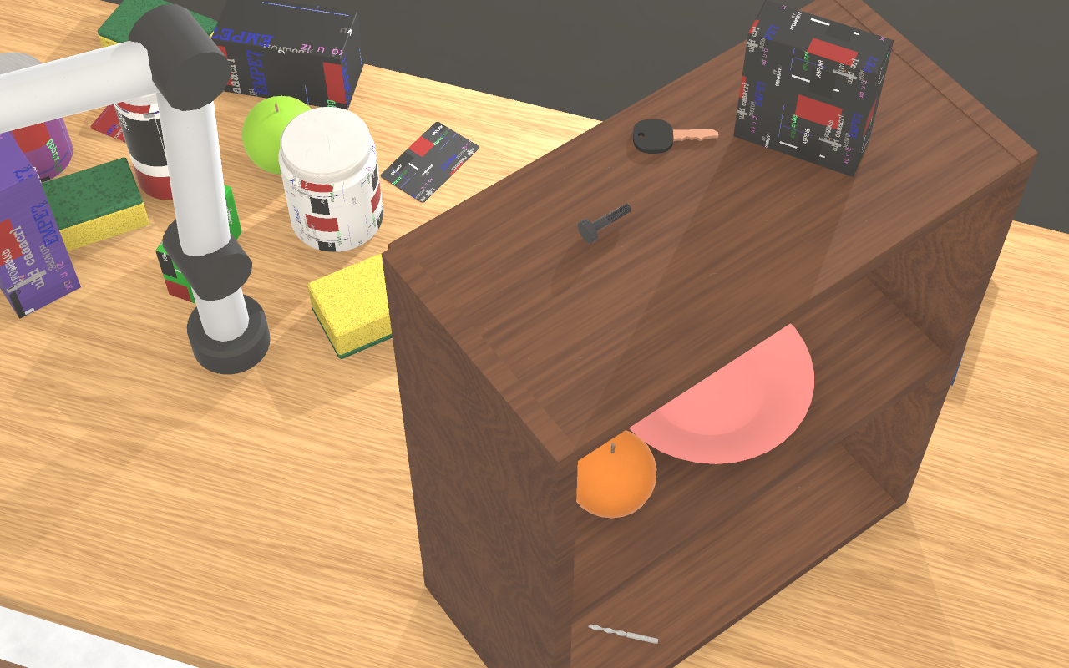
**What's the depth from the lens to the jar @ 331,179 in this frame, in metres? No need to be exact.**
1.5 m

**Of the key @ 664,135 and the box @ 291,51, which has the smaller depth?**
the key

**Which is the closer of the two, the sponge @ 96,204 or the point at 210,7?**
the sponge @ 96,204

